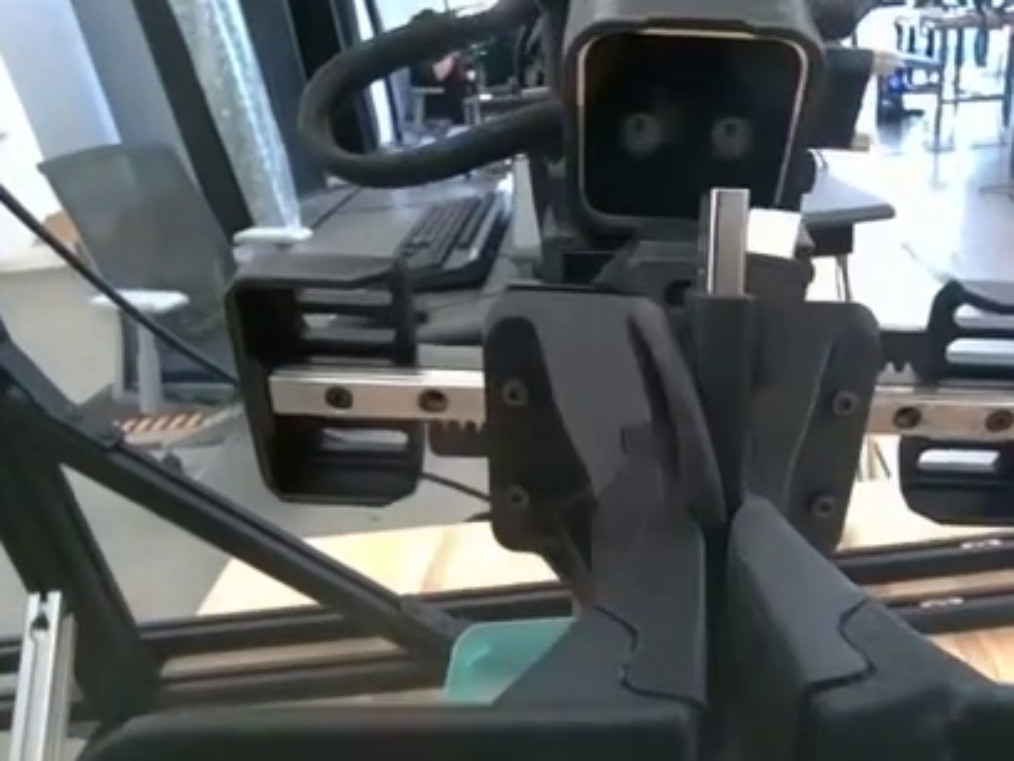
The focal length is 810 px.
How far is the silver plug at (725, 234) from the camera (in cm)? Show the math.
True span ≈ 1.5 cm
Edge pixels: (725, 190), (725, 297)
Apparent span = 297 − 190 = 107 px
Depth = focal length × true span / apparent span = 810 × 1.5 / 107 = 11.4 cm
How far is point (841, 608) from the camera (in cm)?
7.4
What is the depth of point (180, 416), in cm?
232.0
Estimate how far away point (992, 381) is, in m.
0.178
